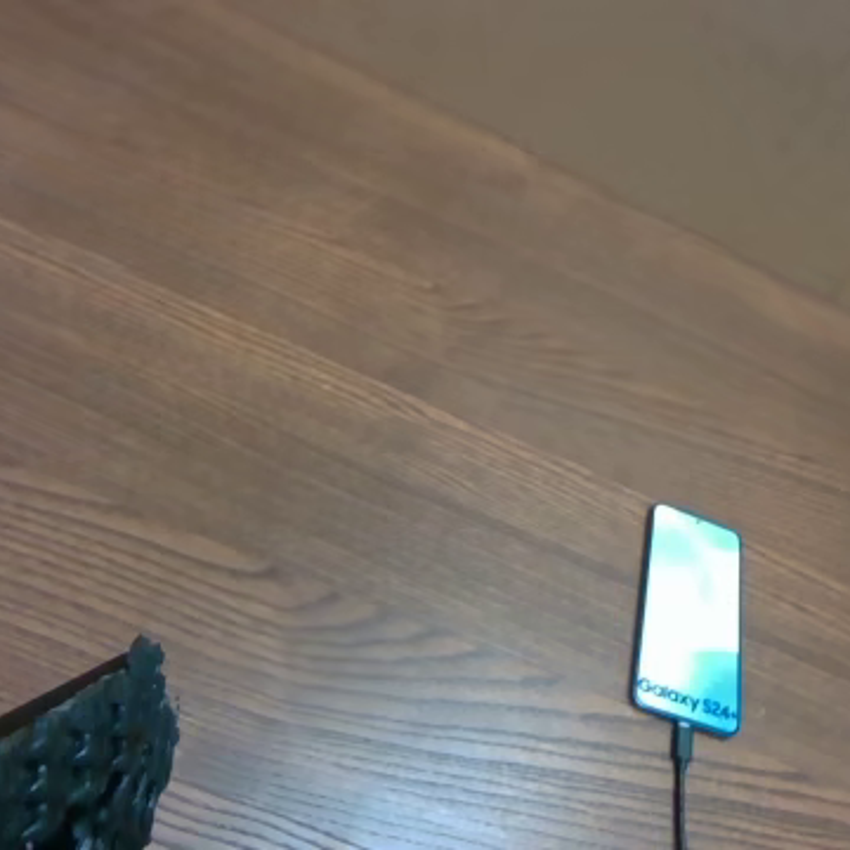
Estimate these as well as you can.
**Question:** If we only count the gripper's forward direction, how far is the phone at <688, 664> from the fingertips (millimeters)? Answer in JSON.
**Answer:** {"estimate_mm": 311}

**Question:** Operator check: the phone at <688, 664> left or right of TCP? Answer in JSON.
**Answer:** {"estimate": "right"}

